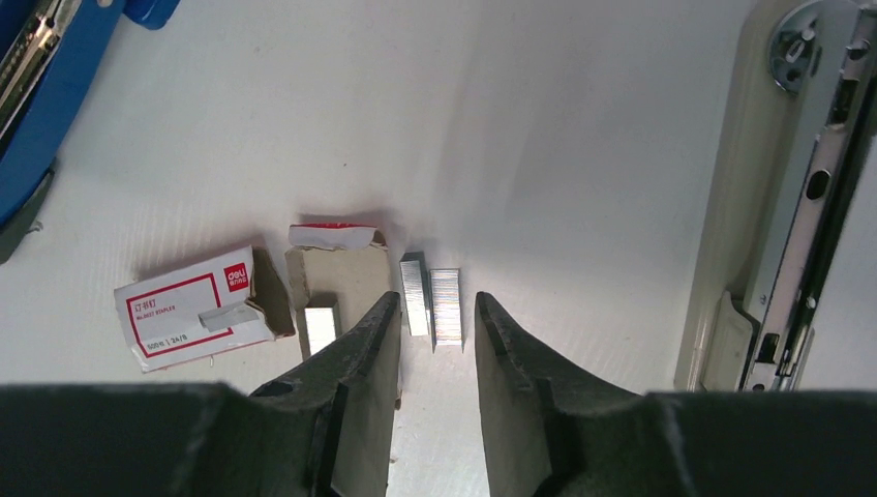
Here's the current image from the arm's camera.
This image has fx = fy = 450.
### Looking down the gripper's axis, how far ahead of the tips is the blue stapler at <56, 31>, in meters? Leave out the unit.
0.07

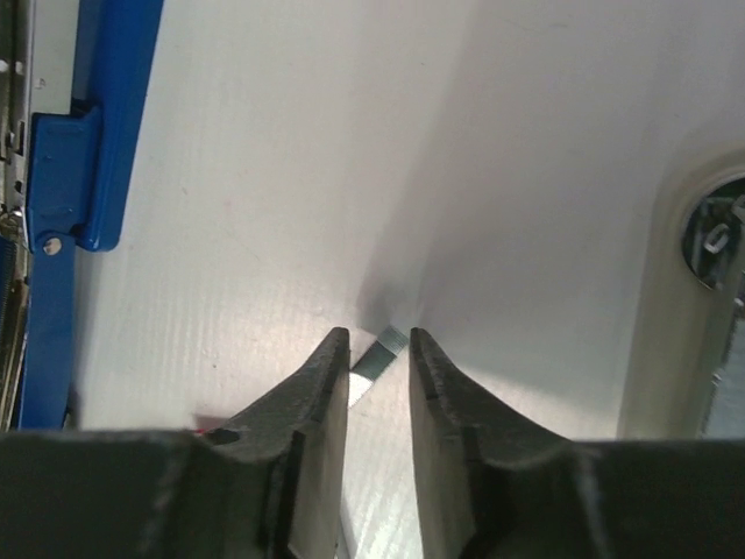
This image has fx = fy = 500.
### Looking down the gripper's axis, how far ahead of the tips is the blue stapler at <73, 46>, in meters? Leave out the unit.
0.06

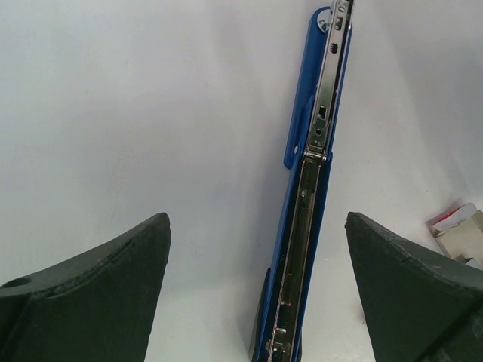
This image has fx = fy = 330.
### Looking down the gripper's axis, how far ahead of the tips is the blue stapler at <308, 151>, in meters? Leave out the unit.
0.07

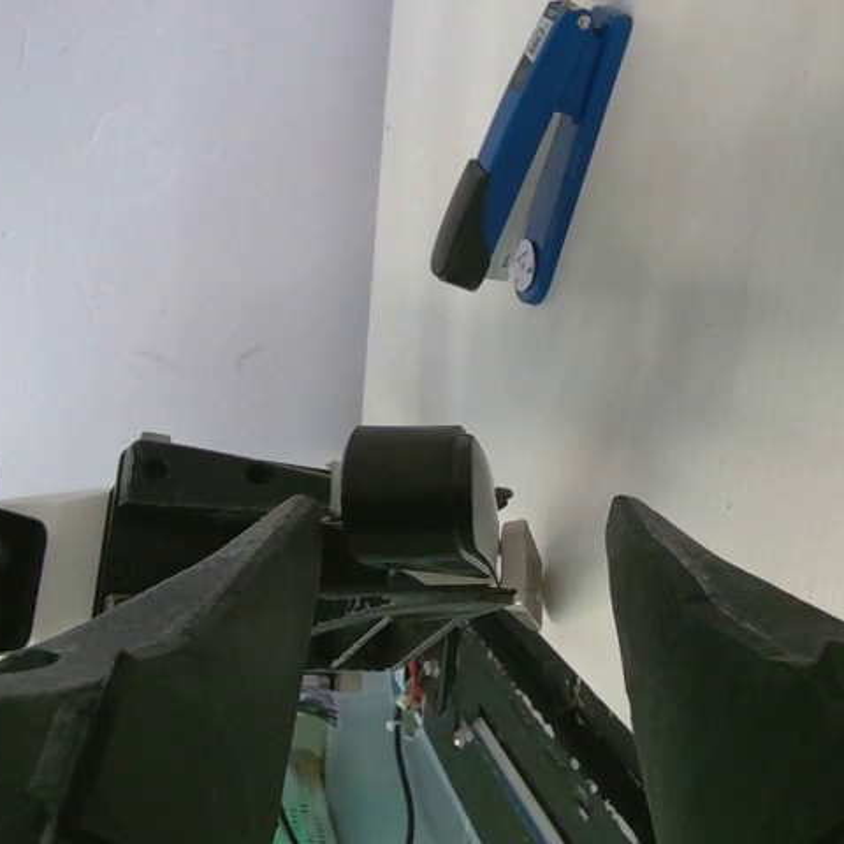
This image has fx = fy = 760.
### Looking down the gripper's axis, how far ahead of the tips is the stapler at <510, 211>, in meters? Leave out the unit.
0.25

